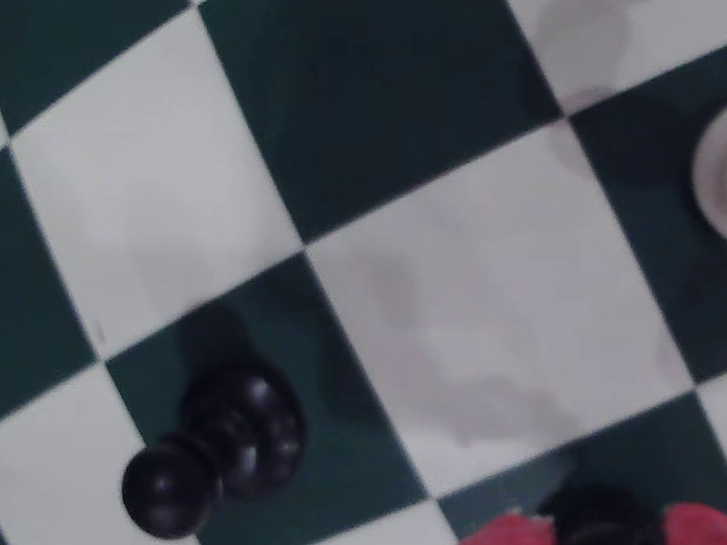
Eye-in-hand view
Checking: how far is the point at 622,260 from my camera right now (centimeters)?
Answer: approx. 12.1 centimeters
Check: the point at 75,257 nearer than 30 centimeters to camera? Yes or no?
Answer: yes
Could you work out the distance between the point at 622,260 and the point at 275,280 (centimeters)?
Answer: approx. 4.5 centimeters
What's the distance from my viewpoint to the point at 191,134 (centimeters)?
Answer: approx. 13.4 centimeters
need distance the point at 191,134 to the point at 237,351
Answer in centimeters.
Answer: approx. 3.0 centimeters
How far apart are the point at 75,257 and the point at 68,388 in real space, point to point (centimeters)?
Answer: approx. 2.0 centimeters
